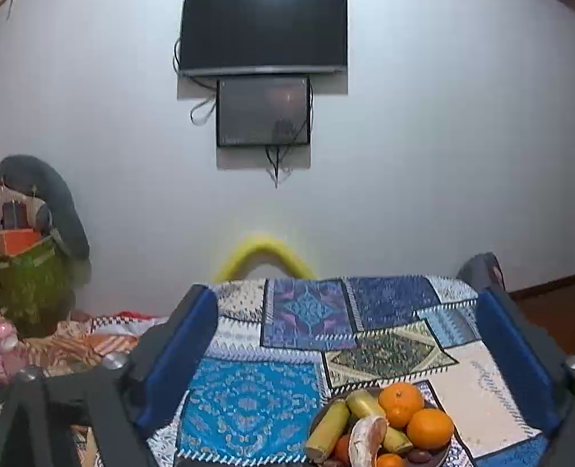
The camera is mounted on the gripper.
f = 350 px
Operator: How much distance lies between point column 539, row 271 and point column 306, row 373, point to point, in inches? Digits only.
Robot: 76.0
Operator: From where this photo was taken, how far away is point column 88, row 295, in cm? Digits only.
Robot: 163.5
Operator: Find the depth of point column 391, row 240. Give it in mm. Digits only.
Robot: 1651
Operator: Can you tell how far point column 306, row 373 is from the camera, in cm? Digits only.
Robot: 61.6
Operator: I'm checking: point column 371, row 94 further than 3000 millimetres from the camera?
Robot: No.
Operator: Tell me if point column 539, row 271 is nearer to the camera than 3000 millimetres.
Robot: Yes.
